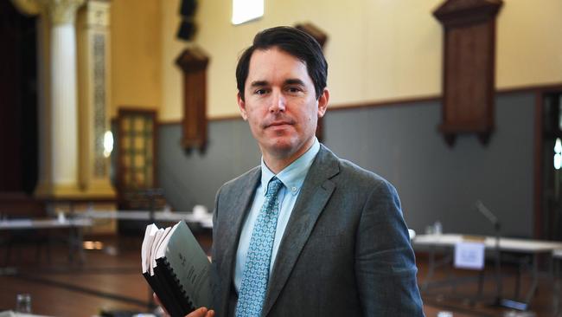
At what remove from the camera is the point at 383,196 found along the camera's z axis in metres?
1.35

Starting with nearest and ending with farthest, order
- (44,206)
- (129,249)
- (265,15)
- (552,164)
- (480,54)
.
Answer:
(265,15)
(552,164)
(480,54)
(129,249)
(44,206)

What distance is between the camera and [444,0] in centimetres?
450

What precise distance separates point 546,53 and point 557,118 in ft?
1.69

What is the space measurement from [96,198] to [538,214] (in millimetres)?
6293

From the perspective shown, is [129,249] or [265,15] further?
[129,249]

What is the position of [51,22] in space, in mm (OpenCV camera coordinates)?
(-3708, -2186, 10945)

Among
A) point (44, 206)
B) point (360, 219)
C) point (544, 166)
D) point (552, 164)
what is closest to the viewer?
point (360, 219)

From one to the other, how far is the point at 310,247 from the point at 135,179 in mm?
6229

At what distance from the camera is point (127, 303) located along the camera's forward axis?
6602 mm

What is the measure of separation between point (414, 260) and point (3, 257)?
9543 millimetres

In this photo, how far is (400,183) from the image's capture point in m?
4.70

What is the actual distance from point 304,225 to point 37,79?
40.9 ft

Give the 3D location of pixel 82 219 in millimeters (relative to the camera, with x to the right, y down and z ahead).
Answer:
(-2572, 790, 8781)

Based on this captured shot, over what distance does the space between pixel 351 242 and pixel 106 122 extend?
808 centimetres

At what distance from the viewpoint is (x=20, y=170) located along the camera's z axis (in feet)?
43.6

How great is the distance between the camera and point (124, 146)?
7.76 m

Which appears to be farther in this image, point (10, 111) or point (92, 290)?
point (10, 111)

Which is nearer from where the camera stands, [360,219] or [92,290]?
[360,219]

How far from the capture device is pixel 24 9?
11875 mm

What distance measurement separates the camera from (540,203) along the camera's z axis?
4988 mm

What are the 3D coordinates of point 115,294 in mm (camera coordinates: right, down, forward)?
(-1733, 1417, 7094)

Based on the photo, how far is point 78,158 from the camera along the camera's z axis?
9.99 meters
